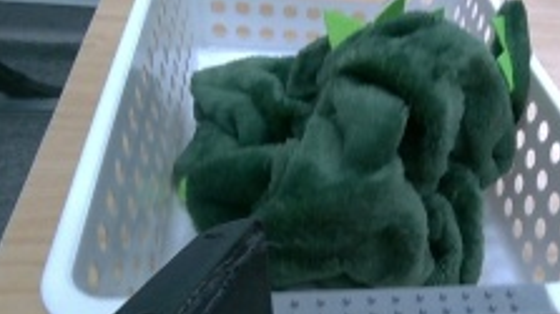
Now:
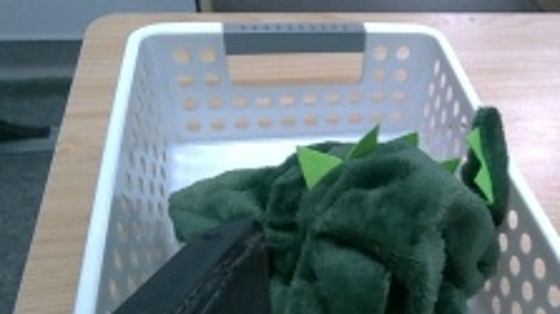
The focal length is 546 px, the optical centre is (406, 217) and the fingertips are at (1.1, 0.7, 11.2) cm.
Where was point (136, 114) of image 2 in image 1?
[164, 1]
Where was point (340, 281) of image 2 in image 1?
[359, 108]
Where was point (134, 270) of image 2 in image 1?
[148, 146]
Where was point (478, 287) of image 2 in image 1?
[491, 179]
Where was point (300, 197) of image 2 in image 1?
[322, 62]
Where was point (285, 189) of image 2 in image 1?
[308, 58]
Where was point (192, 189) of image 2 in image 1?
[214, 68]
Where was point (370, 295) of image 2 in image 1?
[387, 122]
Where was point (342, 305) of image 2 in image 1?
[359, 129]
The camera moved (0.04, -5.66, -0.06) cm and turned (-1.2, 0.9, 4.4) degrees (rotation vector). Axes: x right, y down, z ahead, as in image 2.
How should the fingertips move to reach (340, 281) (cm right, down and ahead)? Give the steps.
In image 1: (359, 108)
Lens distortion: small
With the camera's turn undone = (359, 108) rotated by (1.2, -0.9, -4.4) degrees = (341, 100)
Disparity in y = 100 - 281 = -181 px
Pixels from centre = 100 - 217 = -117 px
Depth = (focal length × move down - pixels from centre × move ahead) / disparity = (546 × (-5.66) - (-117) × (-0.06)) / (-181) = (-3090.36 - 7.02) / (-181) = -3097.38 / (-181) = 17.1 cm
Right of the camera = (x - centre x) × depth / focal length = (340 - 406) × 17.1 / 546 = -2.1 cm
Down from the camera = (y - centre y) × depth / focal length = (281 - 217) × 17.1 / 546 = 2.0 cm
From the fingertips = (right, down, depth) - fingertips = (-2.1, 2.0, 17.1) - (1.1, 0.7, 11.2) = (-3.2, 1.3, 5.9) cm
Would closing now pinch that exact spot? no
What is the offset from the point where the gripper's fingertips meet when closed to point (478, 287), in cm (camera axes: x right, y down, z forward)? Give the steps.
In image 1: (491, 179)
Lens distortion: small
With the camera's turn undone = (491, 179) rotated by (1.2, -0.9, -4.4) degrees = (479, 162)
Disparity in y = 162 - 287 = -125 px
Pixels from centre = 162 - 217 = -55 px
Depth = (focal length × move down - pixels from centre × move ahead) / disparity = (546 × (-5.66) - (-55) × (-0.06)) / (-125) = (-3090.36 - 3.3) / (-125) = -3093.66 / (-125) = 24.7 cm
Right of the camera = (x - centre x) × depth / focal length = (478 - 406) × 24.7 / 546 = 3.3 cm
Down from the camera = (y - centre y) × depth / focal length = (287 - 217) × 24.7 / 546 = 3.2 cm
From the fingertips = (right, down, depth) - fingertips = (3.3, 3.2, 24.7) - (1.1, 0.7, 11.2) = (2.2, 2.5, 13.5) cm
Would closing now pinch that exact spot? no
